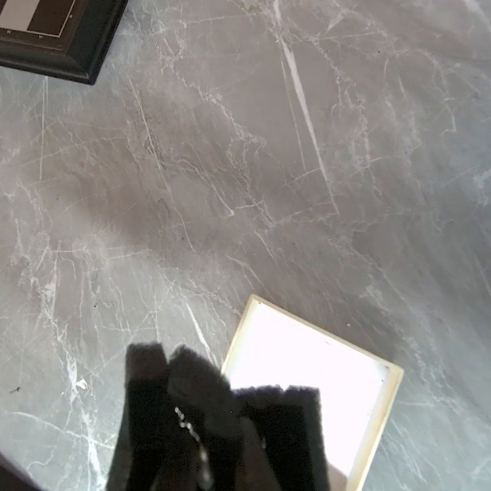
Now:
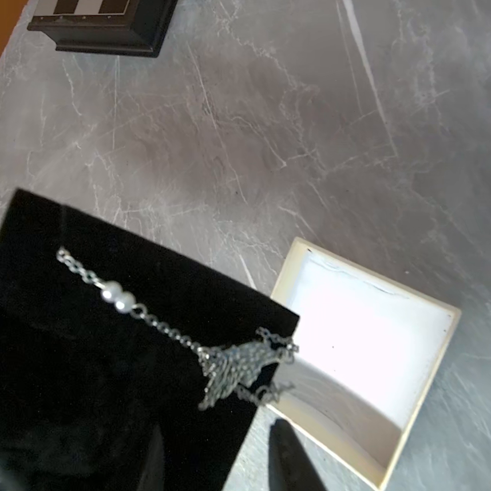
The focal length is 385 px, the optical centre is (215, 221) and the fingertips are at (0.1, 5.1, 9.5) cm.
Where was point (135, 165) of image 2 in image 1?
[68, 201]
